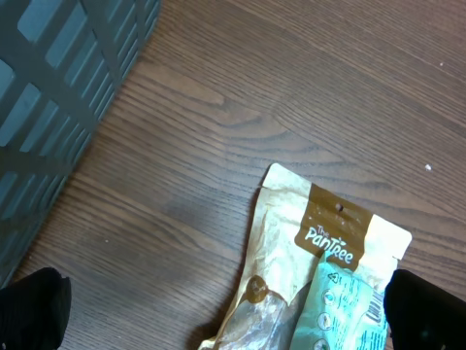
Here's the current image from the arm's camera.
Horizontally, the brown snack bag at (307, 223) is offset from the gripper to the right.
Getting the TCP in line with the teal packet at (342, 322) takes 10.0 cm right and 14.3 cm down.
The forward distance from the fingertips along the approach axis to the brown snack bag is 16.3 cm.
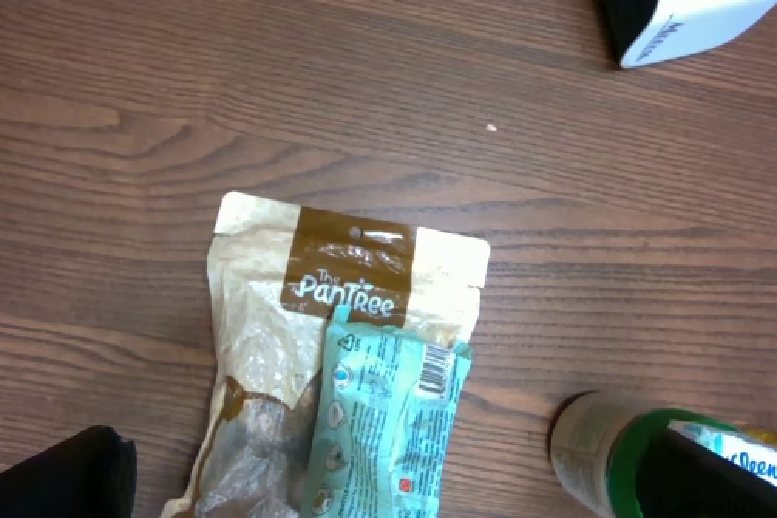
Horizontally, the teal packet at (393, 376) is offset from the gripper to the right.
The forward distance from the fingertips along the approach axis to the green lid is 9.8 cm.
